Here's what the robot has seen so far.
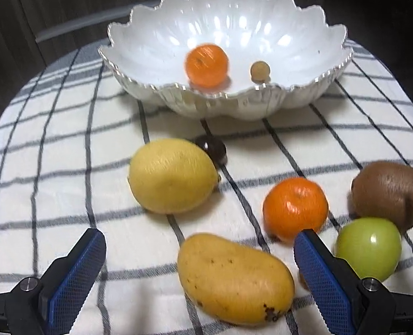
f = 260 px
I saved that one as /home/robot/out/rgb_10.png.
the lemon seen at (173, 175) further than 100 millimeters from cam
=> Yes.
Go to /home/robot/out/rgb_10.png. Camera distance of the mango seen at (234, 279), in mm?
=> 131
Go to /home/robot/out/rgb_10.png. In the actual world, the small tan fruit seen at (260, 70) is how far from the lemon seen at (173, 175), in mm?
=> 175
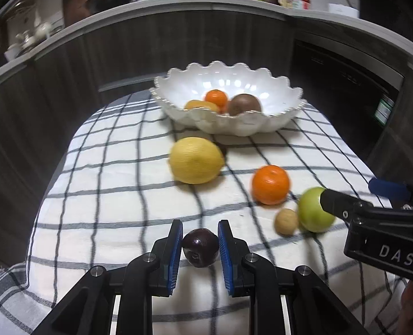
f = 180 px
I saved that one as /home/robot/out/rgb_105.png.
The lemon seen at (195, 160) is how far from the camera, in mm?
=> 181
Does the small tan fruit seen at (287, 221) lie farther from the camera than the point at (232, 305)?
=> Yes.
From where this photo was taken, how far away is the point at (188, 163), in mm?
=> 181
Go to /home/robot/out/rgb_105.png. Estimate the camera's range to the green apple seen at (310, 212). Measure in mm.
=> 145
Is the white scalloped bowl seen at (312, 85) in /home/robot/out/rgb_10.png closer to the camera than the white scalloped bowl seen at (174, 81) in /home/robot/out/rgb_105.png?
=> Yes.
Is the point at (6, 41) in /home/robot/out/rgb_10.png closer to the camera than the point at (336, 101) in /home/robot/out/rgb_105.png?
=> No.
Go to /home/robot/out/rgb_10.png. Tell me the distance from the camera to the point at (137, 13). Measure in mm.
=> 306
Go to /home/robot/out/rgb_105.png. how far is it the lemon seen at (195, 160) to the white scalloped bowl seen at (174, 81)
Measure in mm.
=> 256
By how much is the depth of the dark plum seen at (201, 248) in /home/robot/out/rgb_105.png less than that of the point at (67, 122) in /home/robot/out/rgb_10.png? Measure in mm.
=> 167
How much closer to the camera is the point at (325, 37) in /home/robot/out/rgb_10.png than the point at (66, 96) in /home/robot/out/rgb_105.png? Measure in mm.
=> 401
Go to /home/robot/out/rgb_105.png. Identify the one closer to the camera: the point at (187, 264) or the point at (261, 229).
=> point at (187, 264)
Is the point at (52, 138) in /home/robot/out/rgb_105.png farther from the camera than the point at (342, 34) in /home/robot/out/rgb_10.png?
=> Yes.
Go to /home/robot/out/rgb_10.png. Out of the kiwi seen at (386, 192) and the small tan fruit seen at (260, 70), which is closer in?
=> kiwi
